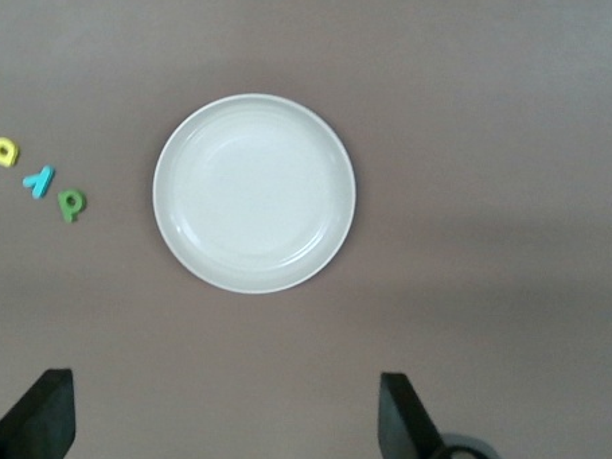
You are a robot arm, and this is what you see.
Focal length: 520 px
1. Could you check if the surface at x=193, y=275 is closer to the camera than 9.9 inches? Answer yes or no.
No.
2. Calculate the distance from the beige plate at x=254, y=194 to the surface at x=459, y=347. Report lengths in inches.
10.8
3. Work out how far the surface at x=211, y=268 is from the surface at x=193, y=275. Report lengths in inches.
1.1
4. Give me the depth of the beige plate at x=254, y=194. Report lengths in inches.
20.8
5. How far back from the lens is the surface at x=459, y=347? Report lengths in inches.
22.8
6. Work out how far the surface at x=132, y=300 is from the surface at x=359, y=283. Report lengths in inches.
9.6
